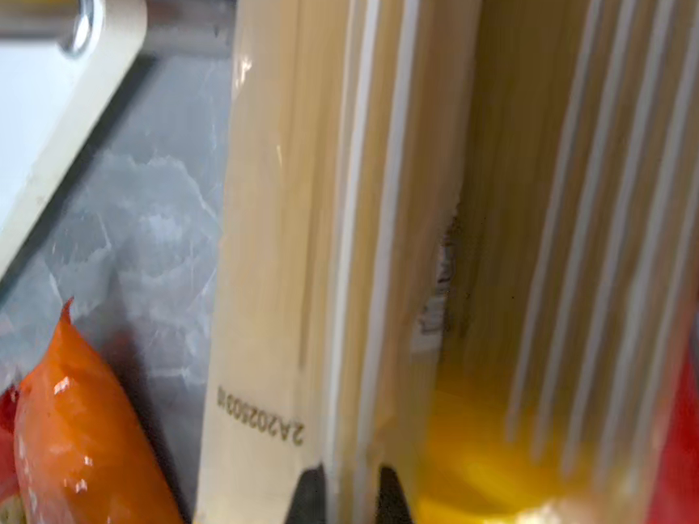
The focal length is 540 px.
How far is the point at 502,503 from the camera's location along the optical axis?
119mm

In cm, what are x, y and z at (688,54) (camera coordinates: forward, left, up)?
(8.8, -5.6, 3.3)

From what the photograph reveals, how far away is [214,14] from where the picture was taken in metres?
0.209

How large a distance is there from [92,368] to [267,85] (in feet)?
0.792

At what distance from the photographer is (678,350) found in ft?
0.329

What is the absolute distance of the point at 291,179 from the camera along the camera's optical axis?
108mm

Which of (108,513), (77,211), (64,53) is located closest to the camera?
(64,53)

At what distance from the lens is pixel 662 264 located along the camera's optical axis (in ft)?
0.316

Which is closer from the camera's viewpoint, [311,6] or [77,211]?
[311,6]

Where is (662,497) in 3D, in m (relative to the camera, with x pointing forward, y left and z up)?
(0.129, -0.069, -0.048)

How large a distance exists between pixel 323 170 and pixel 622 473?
76mm

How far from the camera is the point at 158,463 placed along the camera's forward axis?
318 millimetres

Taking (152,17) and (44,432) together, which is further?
(44,432)

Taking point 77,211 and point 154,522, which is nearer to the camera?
point 154,522

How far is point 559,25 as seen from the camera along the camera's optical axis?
9.8 cm

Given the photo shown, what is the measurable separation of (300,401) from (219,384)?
0.096 feet

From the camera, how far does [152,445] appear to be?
0.335 metres

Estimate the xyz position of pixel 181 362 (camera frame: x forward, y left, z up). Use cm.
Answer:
(29.9, 8.9, -4.9)

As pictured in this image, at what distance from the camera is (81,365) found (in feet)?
0.976

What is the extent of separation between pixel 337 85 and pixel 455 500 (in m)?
0.086

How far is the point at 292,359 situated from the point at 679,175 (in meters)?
0.075

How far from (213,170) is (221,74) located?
0.042 metres

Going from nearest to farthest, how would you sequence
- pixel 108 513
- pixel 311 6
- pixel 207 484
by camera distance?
pixel 311 6 → pixel 207 484 → pixel 108 513
